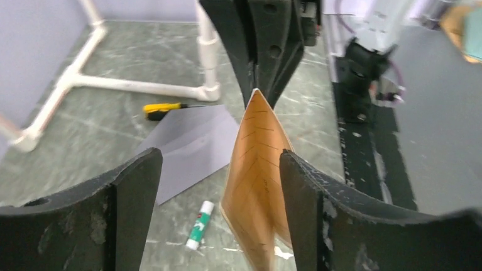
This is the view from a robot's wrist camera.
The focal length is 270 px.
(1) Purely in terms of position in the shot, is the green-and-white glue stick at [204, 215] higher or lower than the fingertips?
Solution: lower
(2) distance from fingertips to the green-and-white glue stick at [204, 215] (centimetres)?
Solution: 35.4
